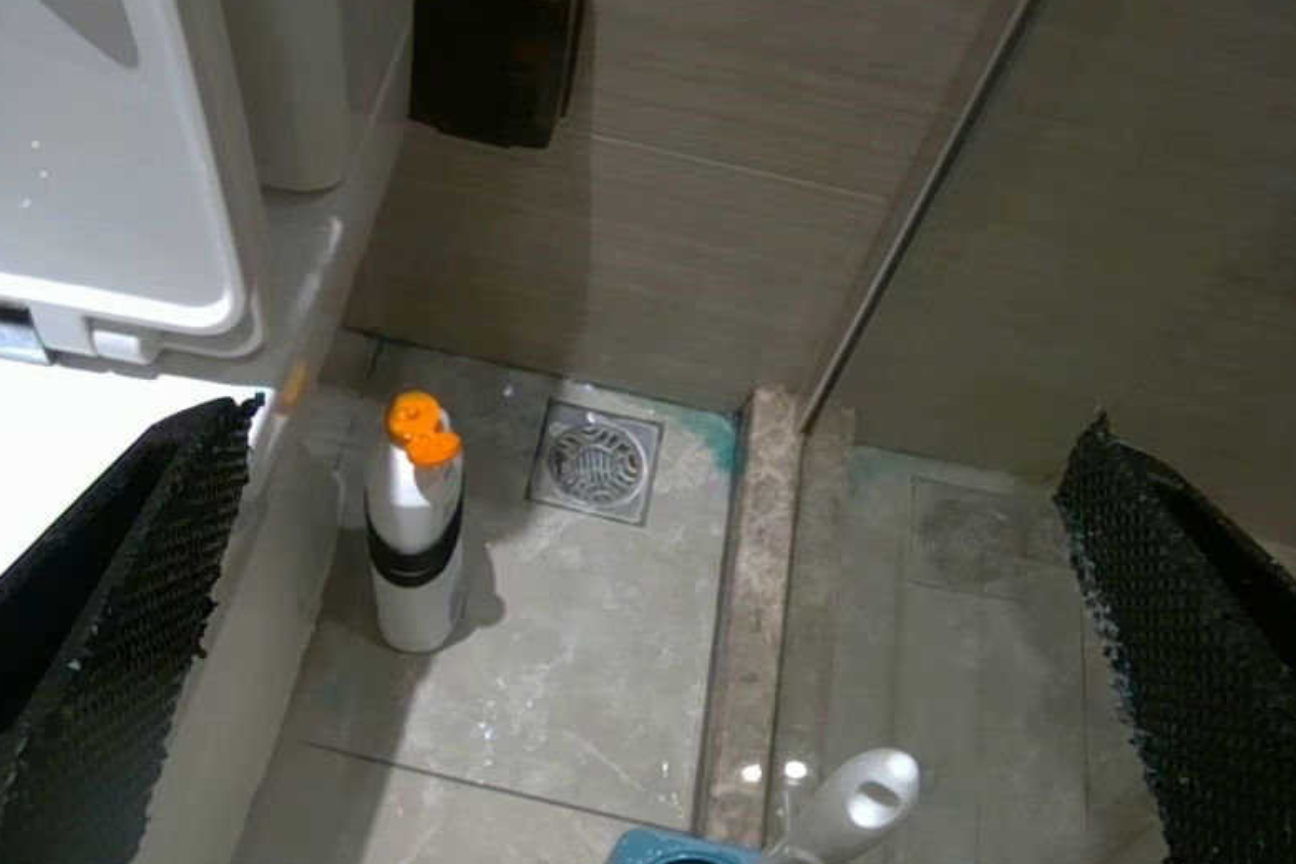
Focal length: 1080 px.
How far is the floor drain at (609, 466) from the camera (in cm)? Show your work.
Physical span ≈ 9.9 cm
Edge pixels: (536, 451), (653, 475)
Span in pixels = sqrt((653 - 536)^2 + (475 - 451)^2) = 119 px
Depth = focal length * physical span / span in pixels = 1080 * 9.9 / 119 = 89.8 cm
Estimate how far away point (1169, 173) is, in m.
0.597
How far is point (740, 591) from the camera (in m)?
0.799
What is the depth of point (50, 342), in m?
0.400
